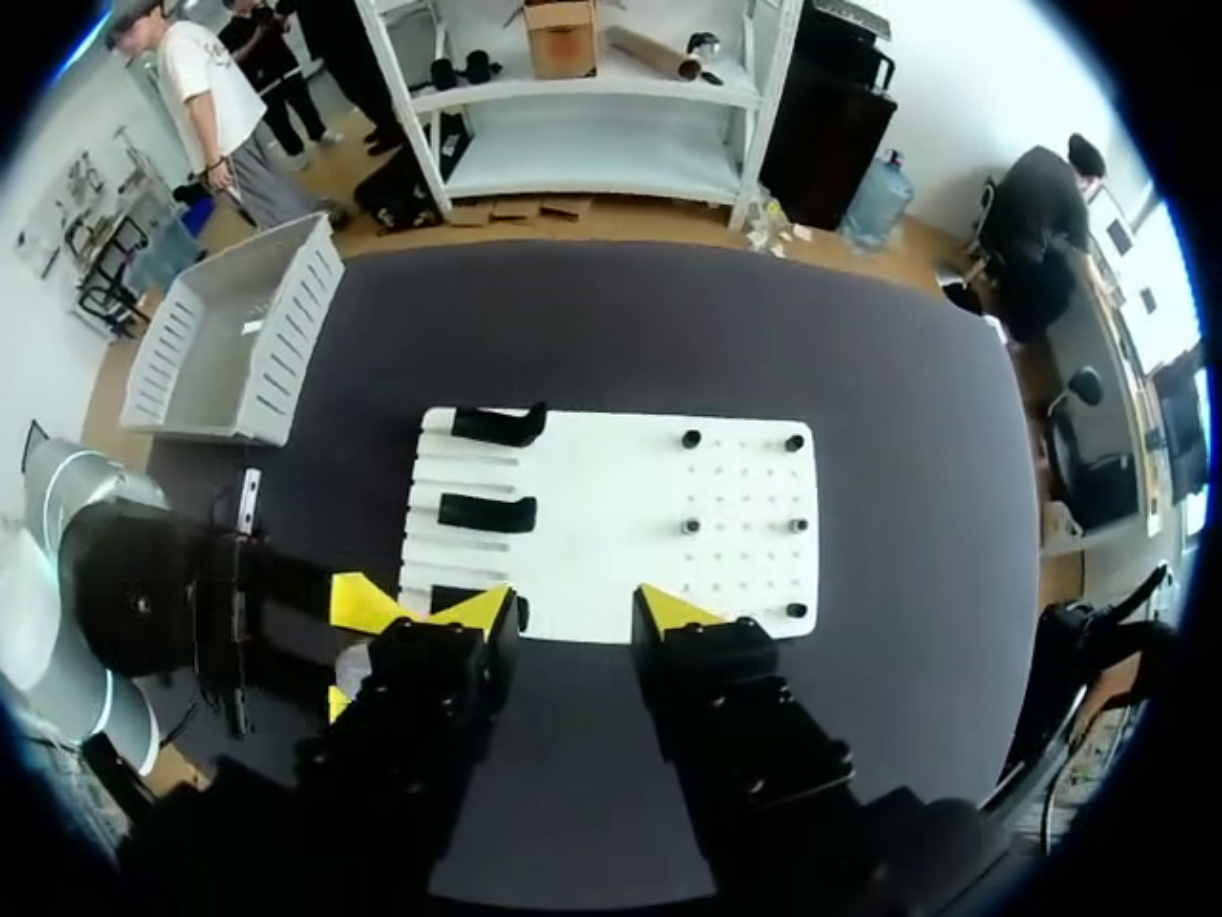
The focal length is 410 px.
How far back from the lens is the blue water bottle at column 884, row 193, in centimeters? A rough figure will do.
98 centimeters
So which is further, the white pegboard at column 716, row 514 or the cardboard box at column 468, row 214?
The cardboard box
